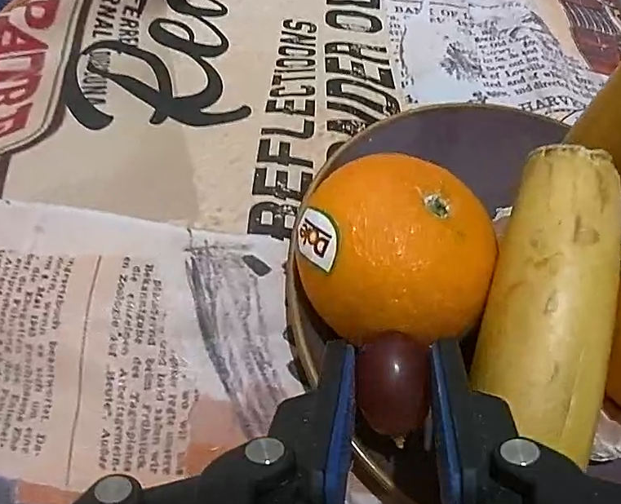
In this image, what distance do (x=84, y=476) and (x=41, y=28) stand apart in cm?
24.3

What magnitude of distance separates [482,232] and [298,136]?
0.339 feet

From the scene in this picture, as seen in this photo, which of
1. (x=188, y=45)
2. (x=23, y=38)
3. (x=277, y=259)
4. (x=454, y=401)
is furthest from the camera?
(x=188, y=45)

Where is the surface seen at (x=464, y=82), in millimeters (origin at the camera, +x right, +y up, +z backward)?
(90, 102, -278)

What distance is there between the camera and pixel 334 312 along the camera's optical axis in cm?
13.3

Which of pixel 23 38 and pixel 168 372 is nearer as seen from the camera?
pixel 168 372

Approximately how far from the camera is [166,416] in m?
0.137

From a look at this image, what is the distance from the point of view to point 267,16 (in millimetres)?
316

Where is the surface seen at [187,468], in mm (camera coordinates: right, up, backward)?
(-36, -60, -128)

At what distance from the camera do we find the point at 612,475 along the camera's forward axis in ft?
0.441

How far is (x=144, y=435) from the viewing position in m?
0.132

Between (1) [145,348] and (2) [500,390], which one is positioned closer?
(2) [500,390]

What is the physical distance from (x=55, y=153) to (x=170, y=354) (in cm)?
9.9

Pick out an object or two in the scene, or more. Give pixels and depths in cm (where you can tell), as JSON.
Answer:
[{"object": "grape", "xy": [388, 380], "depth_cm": 11.6}, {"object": "stickered orange", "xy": [396, 245], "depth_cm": 12.5}, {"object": "bowl", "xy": [313, 192]}]

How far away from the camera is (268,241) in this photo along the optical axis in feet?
0.571

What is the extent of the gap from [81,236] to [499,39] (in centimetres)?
30.2

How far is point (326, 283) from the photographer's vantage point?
0.130 m

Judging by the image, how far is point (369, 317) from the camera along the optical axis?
12.8 cm
